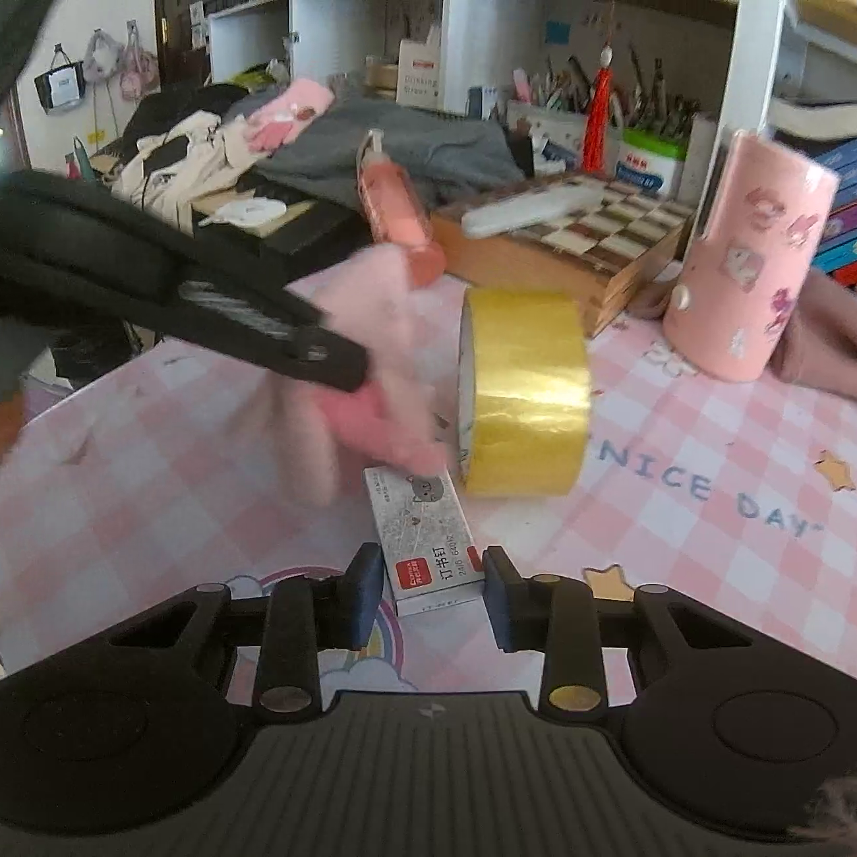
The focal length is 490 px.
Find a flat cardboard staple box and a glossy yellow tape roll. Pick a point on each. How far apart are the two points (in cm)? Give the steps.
Flat cardboard staple box: pixel (426, 534), depth ≈ 13.9 cm
Glossy yellow tape roll: pixel (525, 396), depth ≈ 16.8 cm
Gap across the image ≈ 5.4 cm
Depth gap = 16.8 − 13.9 = 2.9 cm
Straight-line distance = √(gap across the image² + depth gap²) = √(5.4² + 2.9²) = 6.1 cm
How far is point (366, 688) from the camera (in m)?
0.157
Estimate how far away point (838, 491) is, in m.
0.226
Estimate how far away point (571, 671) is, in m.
0.063
